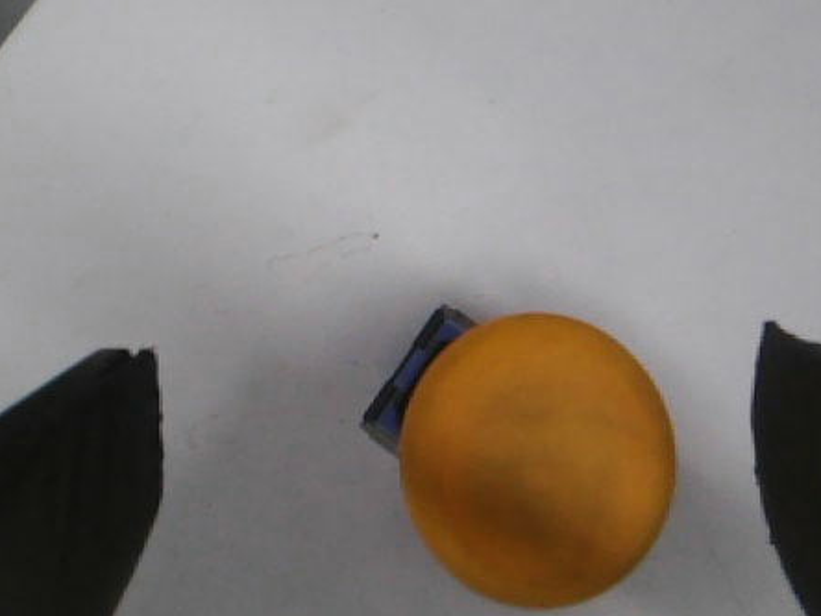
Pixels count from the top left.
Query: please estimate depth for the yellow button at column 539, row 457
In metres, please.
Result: Approximately 0.123m
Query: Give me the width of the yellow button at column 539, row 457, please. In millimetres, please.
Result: Approximately 38mm
